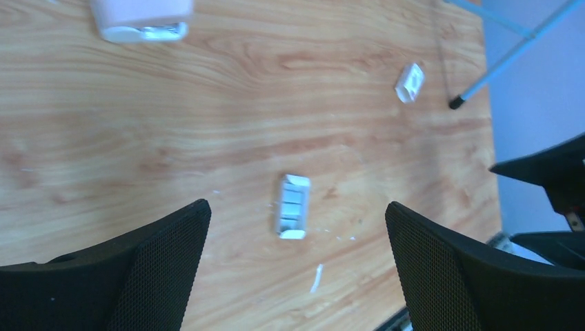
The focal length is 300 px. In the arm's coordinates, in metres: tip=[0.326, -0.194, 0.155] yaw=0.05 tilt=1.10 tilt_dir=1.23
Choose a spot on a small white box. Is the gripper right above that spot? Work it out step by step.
Small white box: at (411, 81)
Spot straight below the gripper: (199, 199)
Gap right in the picture ≈ 0.298 m
Gap up in the picture ≈ 0.177 m
Picture right, in the arm's axes = (cos(yaw), sin(yaw)) = (cos(0.05), sin(0.05)) = (0.999, 0.050)
Picture up, in the arm's axes = (-sin(yaw), cos(yaw)) = (-0.050, 0.999)
Move = gap right × picture right + gap up × picture up = 0.298 × (0.999, 0.050) + 0.177 × (-0.050, 0.999) = (0.289, 0.192) m
Goal = tip + move = (0.326, -0.194) + (0.289, 0.192) = (0.615, -0.002) m
Length of the move = √(0.289² + 0.192²) = 0.347 m
Lined up (within 0.02 m)? 0.347 ≥ 0.02, so no
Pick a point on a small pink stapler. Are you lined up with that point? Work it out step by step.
Small pink stapler: at (145, 21)
Spot straight below the gripper: (199, 199)
Gap right in the picture ≈ -0.060 m
Gap up in the picture ≈ 0.127 m
Picture right, in the arm's axes = (cos(yaw), sin(yaw)) = (cos(0.05), sin(0.05)) = (0.999, 0.050)
Picture up, in the arm's axes = (-sin(yaw), cos(yaw)) = (-0.050, 0.999)
Move = gap right × picture right + gap up × picture up = -0.060 × (0.999, 0.050) + 0.127 × (-0.050, 0.999) = (-0.066, 0.124) m
Goal = tip + move = (0.326, -0.194) + (-0.066, 0.124) = (0.260, -0.070) m
Length of the move = √((-0.066)² + 0.124²) = 0.140 m
Lined up (within 0.02 m)? 0.140 ≥ 0.02, so no
